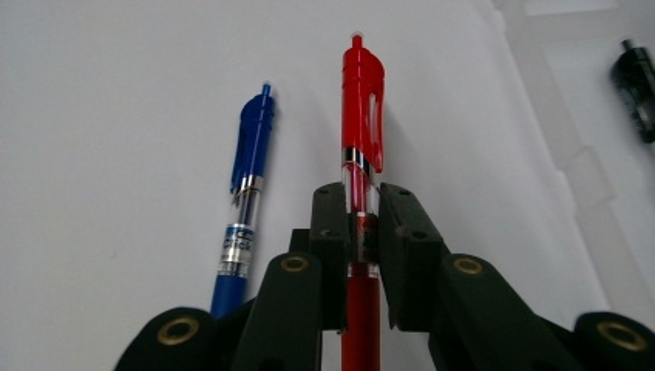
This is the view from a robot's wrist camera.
distance camera the surface at x=195, y=266
[inches] A rough figure will do.
6 in
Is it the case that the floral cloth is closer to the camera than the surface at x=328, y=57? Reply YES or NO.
not found
